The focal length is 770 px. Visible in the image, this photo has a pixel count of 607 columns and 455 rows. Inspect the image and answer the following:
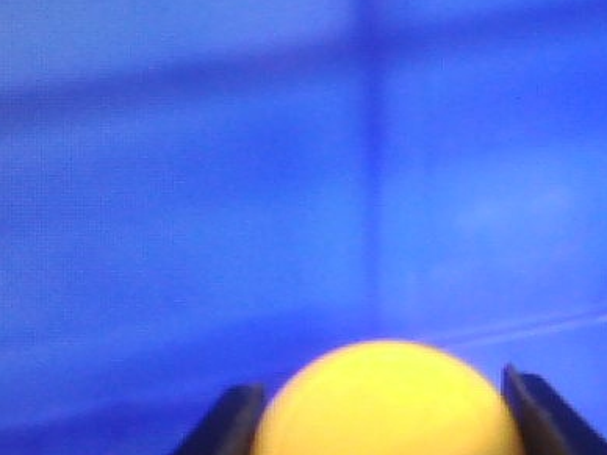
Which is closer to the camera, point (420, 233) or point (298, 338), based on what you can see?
point (420, 233)

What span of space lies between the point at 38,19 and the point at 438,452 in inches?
2.85

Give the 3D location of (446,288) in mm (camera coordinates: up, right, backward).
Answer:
(-15, 34, -183)

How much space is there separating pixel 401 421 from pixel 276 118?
0.049 meters

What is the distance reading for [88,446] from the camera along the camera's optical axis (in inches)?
8.20

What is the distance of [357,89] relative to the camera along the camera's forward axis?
11.6 centimetres

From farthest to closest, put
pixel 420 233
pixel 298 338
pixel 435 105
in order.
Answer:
pixel 298 338
pixel 420 233
pixel 435 105

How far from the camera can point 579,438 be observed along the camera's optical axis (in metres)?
0.090

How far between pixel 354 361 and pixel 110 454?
0.122 meters

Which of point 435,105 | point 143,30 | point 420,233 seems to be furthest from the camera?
point 420,233

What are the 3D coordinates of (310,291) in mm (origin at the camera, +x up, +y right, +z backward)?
(-14, 2, -171)

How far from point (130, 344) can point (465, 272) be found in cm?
7.8

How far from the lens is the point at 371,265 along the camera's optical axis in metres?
0.166

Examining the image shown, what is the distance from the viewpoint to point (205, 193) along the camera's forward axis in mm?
132

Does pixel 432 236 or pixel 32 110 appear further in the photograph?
pixel 432 236

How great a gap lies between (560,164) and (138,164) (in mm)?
78

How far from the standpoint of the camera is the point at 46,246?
0.452ft

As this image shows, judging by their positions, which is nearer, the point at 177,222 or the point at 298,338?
the point at 177,222

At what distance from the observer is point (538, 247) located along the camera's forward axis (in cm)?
17.3

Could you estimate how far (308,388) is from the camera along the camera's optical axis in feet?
0.339

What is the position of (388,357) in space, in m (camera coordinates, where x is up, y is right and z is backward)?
(-0.018, 0.012, -0.107)

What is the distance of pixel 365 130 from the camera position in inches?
4.92

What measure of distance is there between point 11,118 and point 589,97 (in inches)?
3.56
